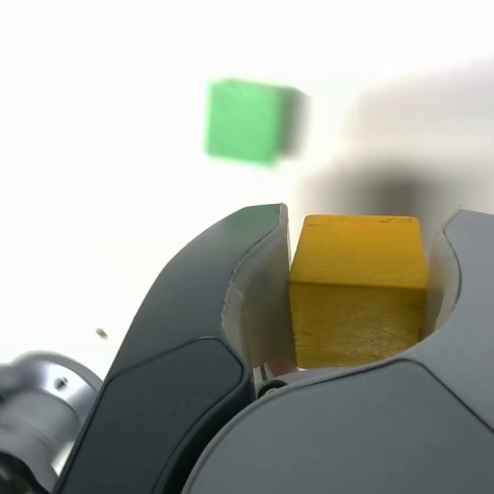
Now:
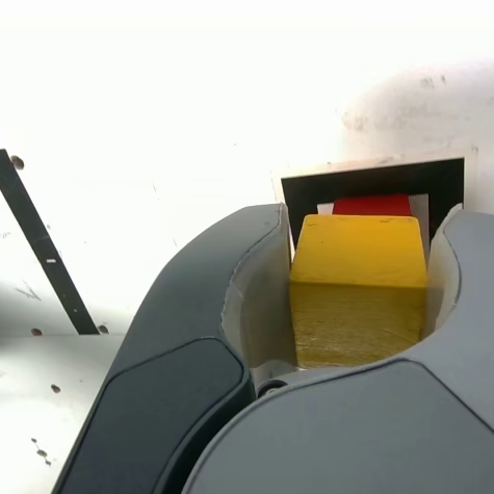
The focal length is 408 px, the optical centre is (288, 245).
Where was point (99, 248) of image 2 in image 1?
hidden
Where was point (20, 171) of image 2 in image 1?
hidden
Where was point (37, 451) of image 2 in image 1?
out of view
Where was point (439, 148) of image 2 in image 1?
out of view
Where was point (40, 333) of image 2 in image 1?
hidden
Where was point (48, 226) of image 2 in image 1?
hidden
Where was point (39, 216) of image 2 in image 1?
hidden
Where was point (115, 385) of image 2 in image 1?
on the gripper
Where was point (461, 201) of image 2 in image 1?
out of view
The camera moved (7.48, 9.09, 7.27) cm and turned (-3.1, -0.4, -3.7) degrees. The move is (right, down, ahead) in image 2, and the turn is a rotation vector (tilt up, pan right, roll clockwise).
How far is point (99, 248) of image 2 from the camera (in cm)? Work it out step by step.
Match in image 1: hidden, so can't triangulate
Estimated depth ~ 27.6 cm
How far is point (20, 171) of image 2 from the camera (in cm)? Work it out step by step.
Match in image 1: hidden, so can't triangulate
Estimated depth ~ 25.8 cm
